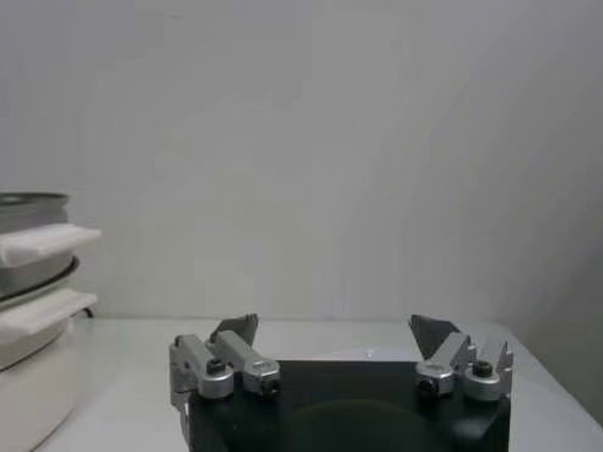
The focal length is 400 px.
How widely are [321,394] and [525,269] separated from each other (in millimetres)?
562

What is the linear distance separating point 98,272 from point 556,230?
726mm

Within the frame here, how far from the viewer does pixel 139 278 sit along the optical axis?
0.669m

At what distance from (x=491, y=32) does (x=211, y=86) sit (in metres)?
0.407

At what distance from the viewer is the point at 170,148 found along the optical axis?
0.632 metres

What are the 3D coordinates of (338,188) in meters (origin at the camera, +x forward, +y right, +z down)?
(0.606, 0.056, -0.056)

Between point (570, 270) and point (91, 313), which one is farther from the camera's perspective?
point (91, 313)

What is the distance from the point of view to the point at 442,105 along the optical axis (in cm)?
56.8

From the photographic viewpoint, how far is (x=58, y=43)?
0.627 meters

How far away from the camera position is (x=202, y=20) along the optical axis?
0.592m

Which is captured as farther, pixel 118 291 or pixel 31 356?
pixel 118 291

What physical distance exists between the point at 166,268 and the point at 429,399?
0.583 meters

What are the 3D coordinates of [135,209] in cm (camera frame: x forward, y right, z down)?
(65.2, -26.5, -2.6)

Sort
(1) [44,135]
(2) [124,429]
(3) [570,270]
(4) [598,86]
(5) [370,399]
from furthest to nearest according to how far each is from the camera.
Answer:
(1) [44,135], (3) [570,270], (4) [598,86], (2) [124,429], (5) [370,399]

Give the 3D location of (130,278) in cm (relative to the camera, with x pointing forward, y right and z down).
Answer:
(67.1, -28.1, 8.6)

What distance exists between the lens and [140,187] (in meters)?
0.647

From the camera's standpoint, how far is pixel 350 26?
564mm

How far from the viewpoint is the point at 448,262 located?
1.989 ft

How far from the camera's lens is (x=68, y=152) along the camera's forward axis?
65.5cm

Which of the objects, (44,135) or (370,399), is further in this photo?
(44,135)

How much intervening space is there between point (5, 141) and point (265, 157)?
0.429 meters

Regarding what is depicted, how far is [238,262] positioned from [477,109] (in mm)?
423

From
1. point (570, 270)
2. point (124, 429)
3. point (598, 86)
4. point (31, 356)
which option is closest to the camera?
point (31, 356)
